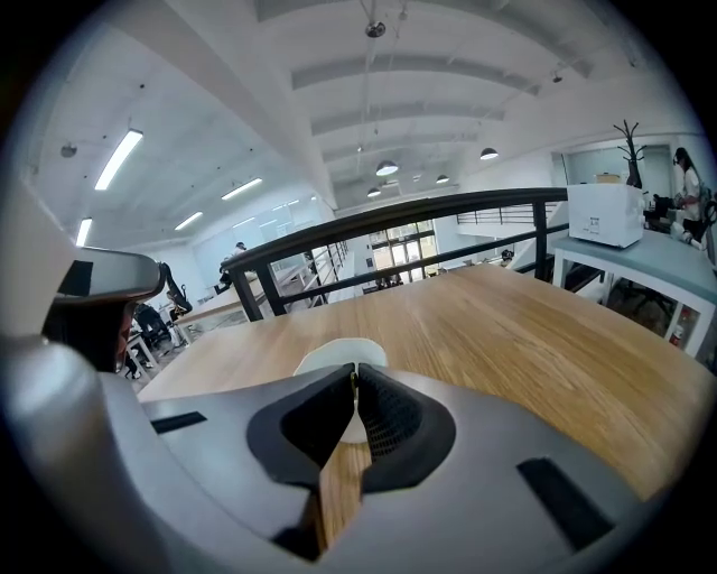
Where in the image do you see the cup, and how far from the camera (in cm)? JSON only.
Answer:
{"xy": [336, 355], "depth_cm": 18.9}

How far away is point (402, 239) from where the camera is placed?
655.0 cm

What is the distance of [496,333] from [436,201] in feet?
1.69

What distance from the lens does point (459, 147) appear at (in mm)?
4215

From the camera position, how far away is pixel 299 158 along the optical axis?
2.00 m

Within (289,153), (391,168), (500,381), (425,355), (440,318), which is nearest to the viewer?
(500,381)

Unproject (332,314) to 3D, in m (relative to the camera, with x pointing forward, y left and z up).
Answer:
(0.479, 0.076, -0.088)

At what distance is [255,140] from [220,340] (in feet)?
14.49

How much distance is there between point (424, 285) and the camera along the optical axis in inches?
20.00

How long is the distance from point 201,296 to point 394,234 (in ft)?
24.93

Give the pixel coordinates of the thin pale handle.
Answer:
[354,386]

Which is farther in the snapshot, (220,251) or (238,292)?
(220,251)

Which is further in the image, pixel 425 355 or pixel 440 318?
pixel 440 318

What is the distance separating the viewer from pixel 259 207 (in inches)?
166.93

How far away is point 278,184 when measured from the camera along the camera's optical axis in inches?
157.29

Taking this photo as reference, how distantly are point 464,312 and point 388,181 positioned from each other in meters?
6.75

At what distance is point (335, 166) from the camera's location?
4.83m

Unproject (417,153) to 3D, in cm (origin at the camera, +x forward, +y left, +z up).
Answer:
(461.5, -194.1, 434.4)

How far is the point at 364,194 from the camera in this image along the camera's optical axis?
6.01 meters
